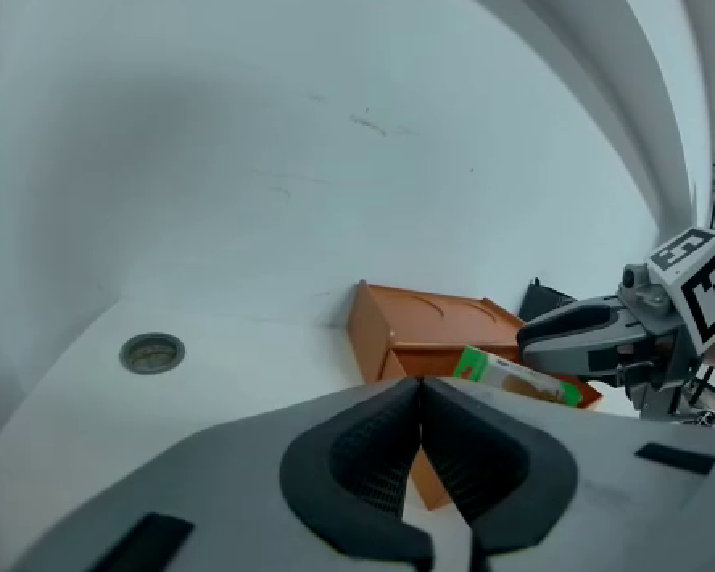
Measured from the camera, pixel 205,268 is 0.276 metres away.
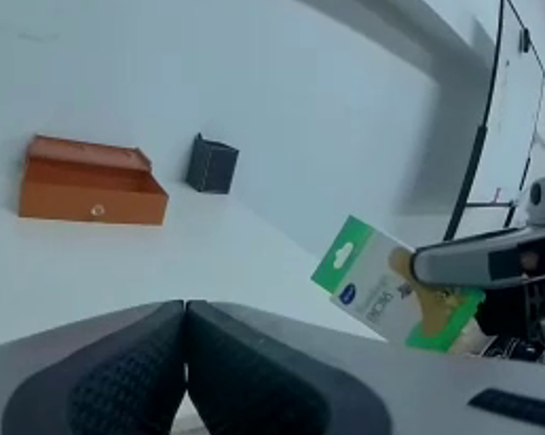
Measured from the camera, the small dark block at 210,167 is 0.712 metres away.
